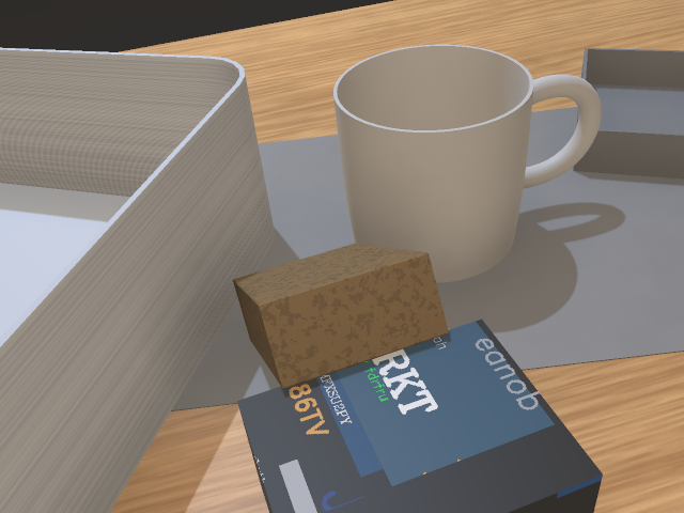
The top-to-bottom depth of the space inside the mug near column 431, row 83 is 7.4 cm.
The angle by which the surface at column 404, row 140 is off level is 90 degrees.
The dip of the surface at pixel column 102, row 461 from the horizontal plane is 90 degrees.
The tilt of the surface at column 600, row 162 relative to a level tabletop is 90 degrees.
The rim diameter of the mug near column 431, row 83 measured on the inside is 8.0 cm.
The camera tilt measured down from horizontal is 38 degrees.
